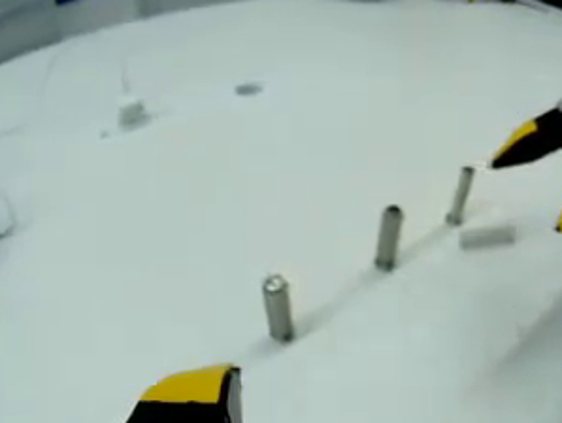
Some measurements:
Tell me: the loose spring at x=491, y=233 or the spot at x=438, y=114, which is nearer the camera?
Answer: the loose spring at x=491, y=233
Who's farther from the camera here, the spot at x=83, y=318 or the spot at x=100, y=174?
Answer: the spot at x=100, y=174
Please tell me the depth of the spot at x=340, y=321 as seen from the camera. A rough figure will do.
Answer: 27 cm
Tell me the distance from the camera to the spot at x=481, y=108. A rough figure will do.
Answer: 50 cm
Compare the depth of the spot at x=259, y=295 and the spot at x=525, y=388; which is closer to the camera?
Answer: the spot at x=525, y=388
